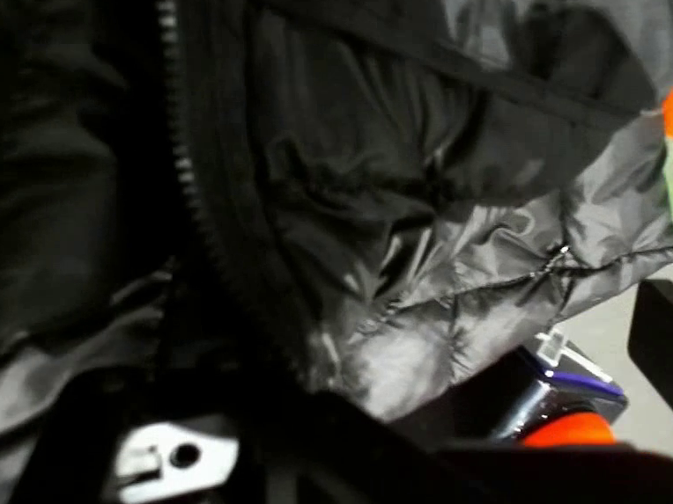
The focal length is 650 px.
> Answer this for the image: the spot at pixel (582, 306) closer to the camera than the spot at pixel (219, 450)? Yes or no?
No
> Roughly how far is the spot at pixel (383, 370) from the spot at pixel (170, 417) in the actual scene? Round it. Tell me briefly.
approx 19 cm
> Tell me how far into the scene the spot at pixel (603, 420) sits, measured from the camera. Round it. Tell me briefly.
Estimated at 37 cm.
> What is the true 3D distance from the spot at pixel (582, 306) to the spot at pixel (570, 376)? Round it. Answer in a sentence.
I'd say 6 cm.
> Which of the spot at pixel (570, 376) and the spot at pixel (383, 370) is the camera farther from? Answer in a sentence.
The spot at pixel (570, 376) is farther.
